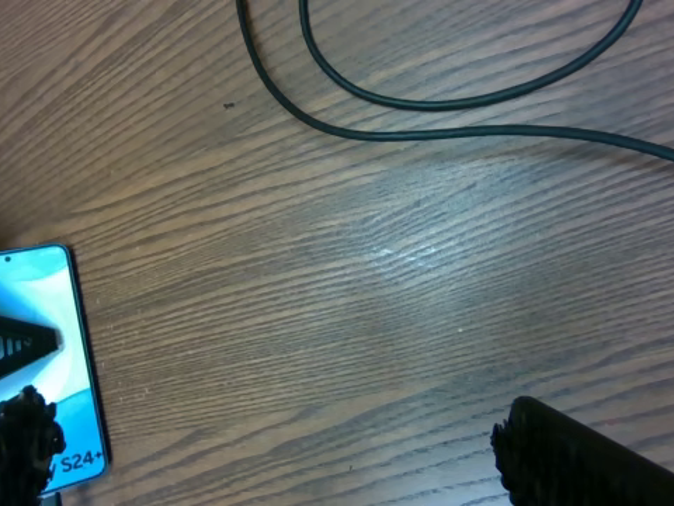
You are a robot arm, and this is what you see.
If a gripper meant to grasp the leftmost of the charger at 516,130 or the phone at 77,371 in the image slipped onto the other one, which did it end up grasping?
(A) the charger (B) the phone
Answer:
(A) the charger
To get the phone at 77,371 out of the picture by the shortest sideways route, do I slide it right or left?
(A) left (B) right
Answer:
(A) left
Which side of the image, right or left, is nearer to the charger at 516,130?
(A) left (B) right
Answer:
(B) right
